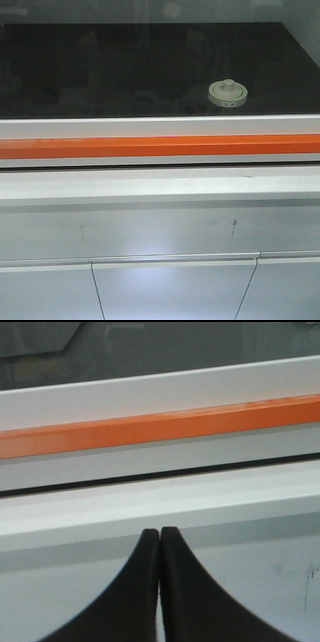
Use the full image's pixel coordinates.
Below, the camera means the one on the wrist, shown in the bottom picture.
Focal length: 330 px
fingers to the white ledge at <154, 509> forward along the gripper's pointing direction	16.5 centimeters
